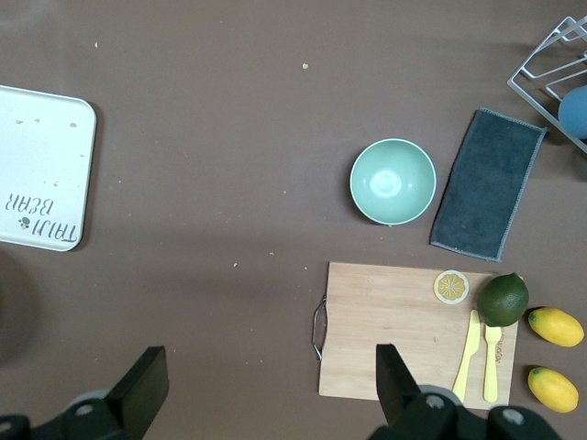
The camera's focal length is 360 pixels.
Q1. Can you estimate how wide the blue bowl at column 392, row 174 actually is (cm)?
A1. 13 cm

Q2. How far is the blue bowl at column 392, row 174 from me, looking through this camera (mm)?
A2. 583 mm

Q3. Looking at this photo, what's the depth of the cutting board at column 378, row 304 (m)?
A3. 0.60 m

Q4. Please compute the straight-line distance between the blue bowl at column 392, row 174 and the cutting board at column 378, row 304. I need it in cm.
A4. 22 cm

